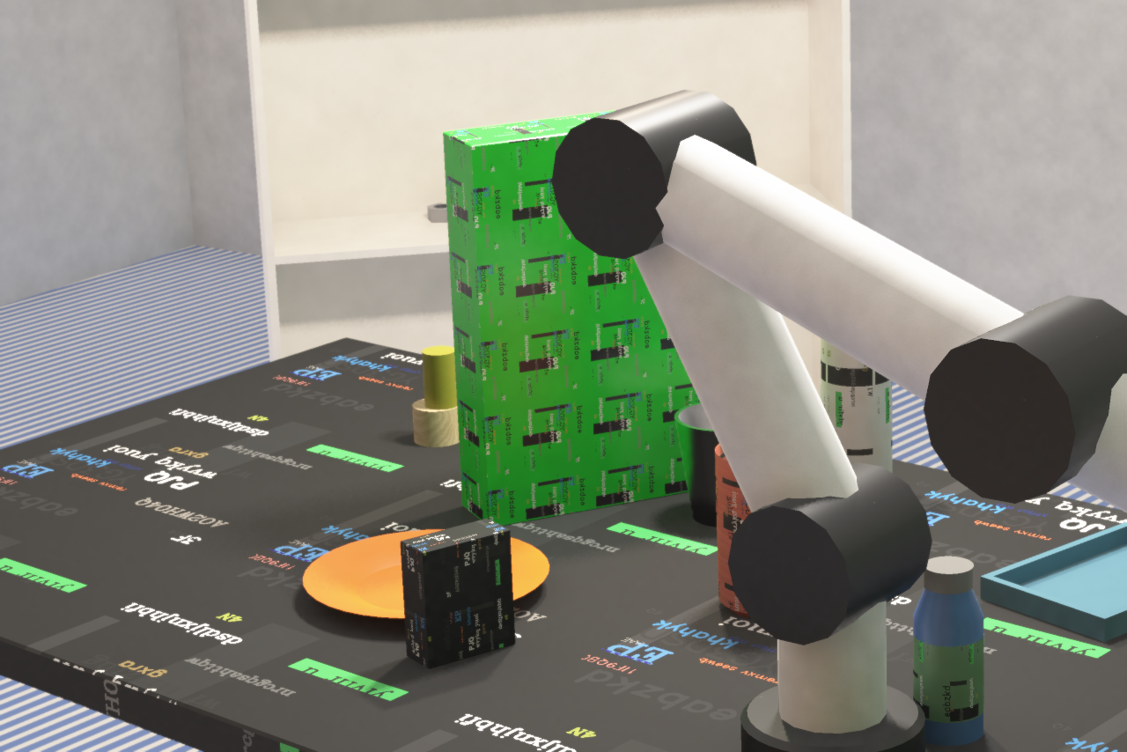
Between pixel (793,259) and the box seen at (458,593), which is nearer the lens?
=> pixel (793,259)
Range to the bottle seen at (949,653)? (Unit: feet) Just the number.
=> 5.5
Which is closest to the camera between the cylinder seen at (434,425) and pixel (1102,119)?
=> cylinder seen at (434,425)
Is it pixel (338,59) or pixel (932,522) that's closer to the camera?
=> pixel (932,522)
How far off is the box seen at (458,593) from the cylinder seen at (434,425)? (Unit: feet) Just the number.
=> 1.5
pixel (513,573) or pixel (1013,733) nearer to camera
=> pixel (1013,733)
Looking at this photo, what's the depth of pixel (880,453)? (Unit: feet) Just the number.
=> 6.9
